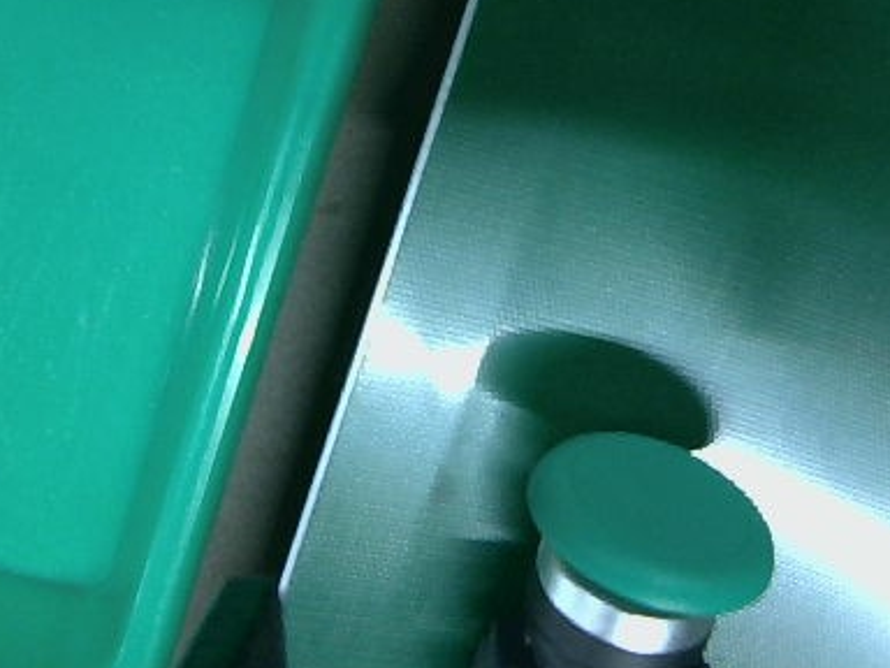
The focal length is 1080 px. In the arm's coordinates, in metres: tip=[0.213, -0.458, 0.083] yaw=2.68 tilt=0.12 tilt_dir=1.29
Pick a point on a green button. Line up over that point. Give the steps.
Green button: at (647, 516)
Where the gripper would land: (602, 591)
Gap right in the picture ≈ 0.007 m
Gap up in the picture ≈ 0.008 m
Picture right, in the arm's axes = (cos(yaw), sin(yaw)) = (cos(2.68), sin(2.68)) = (-0.895, 0.445)
Picture up, in the arm's axes = (-sin(yaw), cos(yaw)) = (-0.445, -0.895)
Move = gap right × picture right + gap up × picture up = 0.007 × (-0.895, 0.445) + 0.008 × (-0.445, -0.895) = (-0.010, -0.004) m
Target = tip + move = (0.213, -0.458) + (-0.010, -0.004) = (0.203, -0.462) m
Length of the move = √((-0.010)² + (-0.004)²) = 0.011 m
Lined up already (within 0.02 m)? 0.011 < 0.02, so yes
